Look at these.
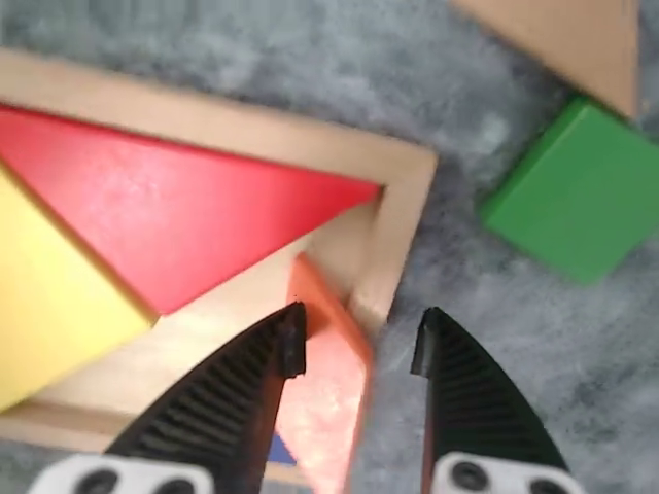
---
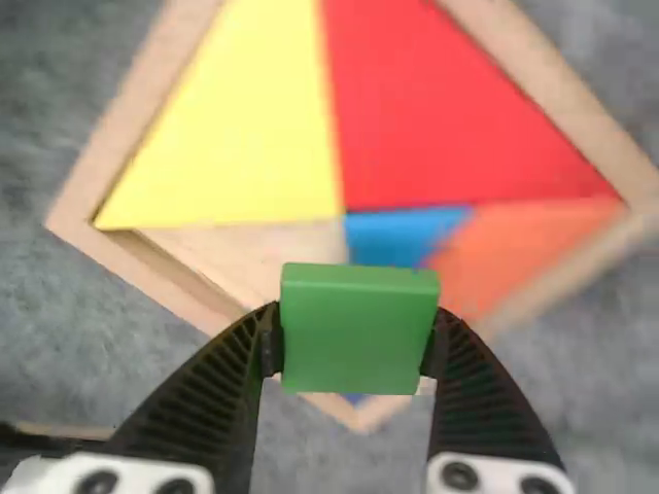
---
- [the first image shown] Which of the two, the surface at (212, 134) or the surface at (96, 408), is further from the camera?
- the surface at (96, 408)
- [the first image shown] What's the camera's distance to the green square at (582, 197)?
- Roughly 109 mm from the viewpoint.
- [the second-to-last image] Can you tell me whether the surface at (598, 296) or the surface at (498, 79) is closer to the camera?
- That's the surface at (498, 79).
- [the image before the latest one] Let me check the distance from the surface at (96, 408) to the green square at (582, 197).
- ~160 mm
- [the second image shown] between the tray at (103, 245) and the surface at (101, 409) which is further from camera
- That's the surface at (101, 409).
